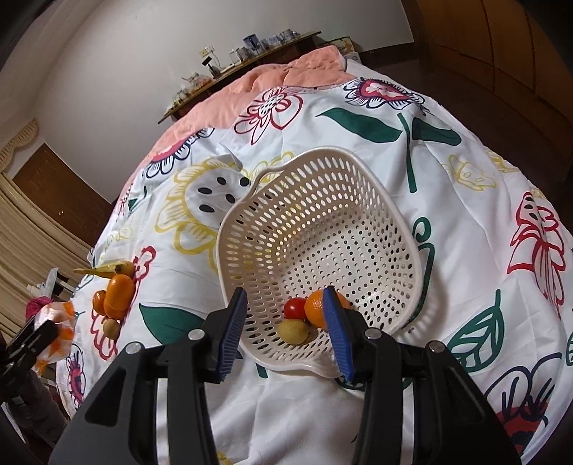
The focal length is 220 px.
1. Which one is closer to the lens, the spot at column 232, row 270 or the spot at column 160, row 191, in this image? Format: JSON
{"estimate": "spot at column 232, row 270"}
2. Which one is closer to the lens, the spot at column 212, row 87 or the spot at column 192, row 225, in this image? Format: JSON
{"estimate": "spot at column 192, row 225"}
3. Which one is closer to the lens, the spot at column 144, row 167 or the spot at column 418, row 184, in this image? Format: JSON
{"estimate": "spot at column 418, row 184"}
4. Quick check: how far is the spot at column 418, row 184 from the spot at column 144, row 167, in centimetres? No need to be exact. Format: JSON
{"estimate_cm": 63}
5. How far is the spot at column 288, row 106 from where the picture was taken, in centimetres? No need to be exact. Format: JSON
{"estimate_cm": 38}
